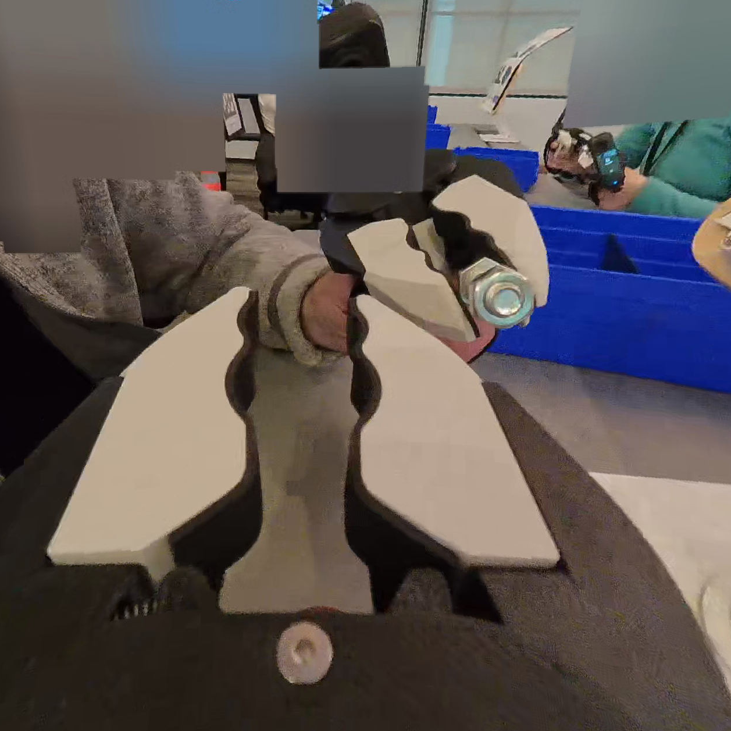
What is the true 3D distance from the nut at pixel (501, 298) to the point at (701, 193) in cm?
131.4 centimeters.
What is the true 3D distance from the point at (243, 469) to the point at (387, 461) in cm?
2.3 centimeters.
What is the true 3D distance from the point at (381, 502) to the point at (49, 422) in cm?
30.1 centimeters.
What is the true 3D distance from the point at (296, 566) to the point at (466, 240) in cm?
19.8 centimeters.
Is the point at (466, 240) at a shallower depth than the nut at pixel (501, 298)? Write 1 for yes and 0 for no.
0
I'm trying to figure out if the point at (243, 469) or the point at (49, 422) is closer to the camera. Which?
The point at (243, 469).
